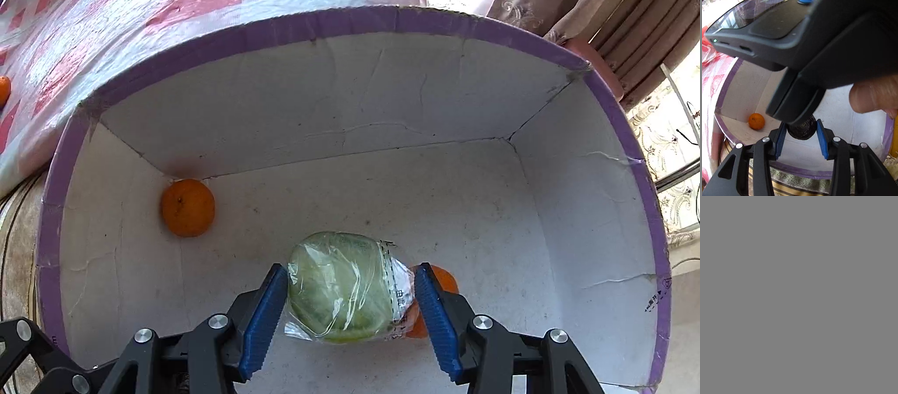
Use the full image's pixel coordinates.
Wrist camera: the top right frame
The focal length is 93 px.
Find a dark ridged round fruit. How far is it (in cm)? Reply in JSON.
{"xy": [802, 131], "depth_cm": 10.9}
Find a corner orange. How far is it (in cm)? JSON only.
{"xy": [756, 121], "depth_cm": 17.3}
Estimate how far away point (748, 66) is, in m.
0.17
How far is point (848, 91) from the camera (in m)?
0.20
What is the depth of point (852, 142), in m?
0.16
